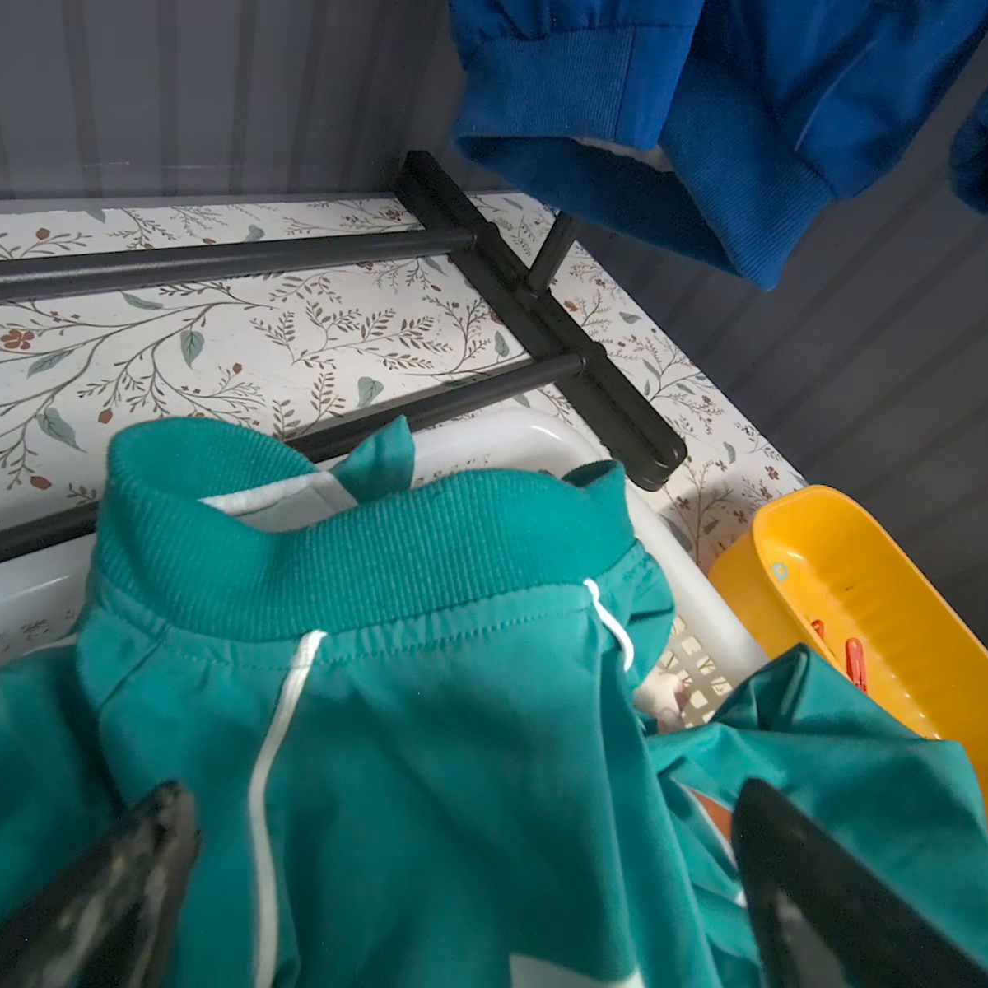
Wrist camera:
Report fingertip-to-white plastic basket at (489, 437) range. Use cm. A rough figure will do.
19 centimetres
